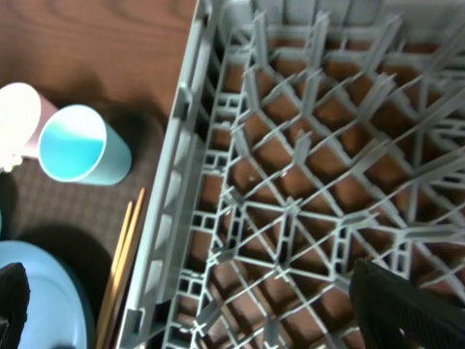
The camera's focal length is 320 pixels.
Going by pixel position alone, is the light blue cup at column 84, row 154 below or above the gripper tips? Above.
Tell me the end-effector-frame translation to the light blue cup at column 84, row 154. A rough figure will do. 12 cm left, then 6 cm down, then 26 cm forward.
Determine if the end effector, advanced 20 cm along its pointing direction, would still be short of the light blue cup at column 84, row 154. Yep.
